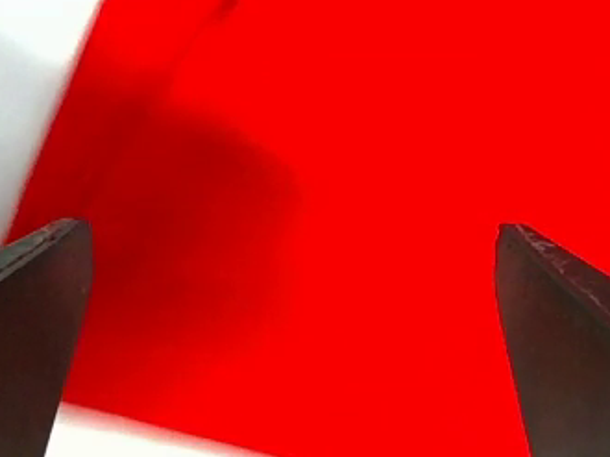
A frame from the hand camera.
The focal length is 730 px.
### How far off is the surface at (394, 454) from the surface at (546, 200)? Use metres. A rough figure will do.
0.12 metres

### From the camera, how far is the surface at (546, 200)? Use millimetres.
277 millimetres

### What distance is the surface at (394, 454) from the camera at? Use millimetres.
304 millimetres

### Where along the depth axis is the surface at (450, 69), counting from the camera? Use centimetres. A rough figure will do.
24 centimetres

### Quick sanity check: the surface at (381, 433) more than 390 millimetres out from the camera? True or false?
False

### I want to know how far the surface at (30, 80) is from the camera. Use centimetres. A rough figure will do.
21 centimetres

